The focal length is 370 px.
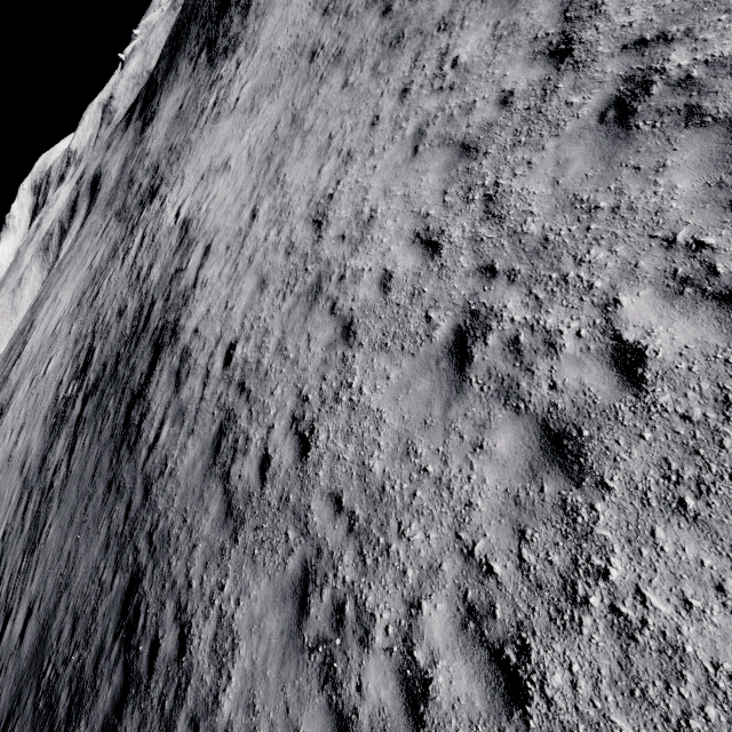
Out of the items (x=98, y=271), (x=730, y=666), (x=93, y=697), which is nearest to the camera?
(x=730, y=666)

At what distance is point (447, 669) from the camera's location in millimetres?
3730

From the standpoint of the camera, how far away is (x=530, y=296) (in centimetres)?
488

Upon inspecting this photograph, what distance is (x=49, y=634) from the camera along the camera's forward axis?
10555 millimetres

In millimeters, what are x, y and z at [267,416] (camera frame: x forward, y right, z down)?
(7352, -1987, 1022)

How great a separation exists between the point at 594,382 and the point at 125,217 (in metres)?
36.9

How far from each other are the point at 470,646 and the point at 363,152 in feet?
33.6

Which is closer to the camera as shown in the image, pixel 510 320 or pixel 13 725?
pixel 510 320

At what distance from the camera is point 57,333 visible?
27.4 m

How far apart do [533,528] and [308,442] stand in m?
3.75

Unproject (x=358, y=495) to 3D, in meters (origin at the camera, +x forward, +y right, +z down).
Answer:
(5.24, -0.11, 1.86)

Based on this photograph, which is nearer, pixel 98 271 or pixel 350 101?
pixel 350 101

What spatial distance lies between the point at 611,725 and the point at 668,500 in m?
1.85

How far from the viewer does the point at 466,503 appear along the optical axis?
428 cm

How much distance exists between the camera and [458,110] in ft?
25.2

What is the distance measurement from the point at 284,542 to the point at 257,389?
331cm

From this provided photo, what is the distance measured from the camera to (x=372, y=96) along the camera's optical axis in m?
10.6

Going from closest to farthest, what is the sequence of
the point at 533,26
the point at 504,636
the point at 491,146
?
the point at 504,636, the point at 491,146, the point at 533,26

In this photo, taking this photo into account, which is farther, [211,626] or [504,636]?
[211,626]

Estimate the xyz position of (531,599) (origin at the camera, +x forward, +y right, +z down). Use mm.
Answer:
(3537, 1597, 2260)

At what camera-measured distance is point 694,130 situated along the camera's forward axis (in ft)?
14.6

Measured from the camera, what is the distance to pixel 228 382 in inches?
350

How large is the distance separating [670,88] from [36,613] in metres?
20.2
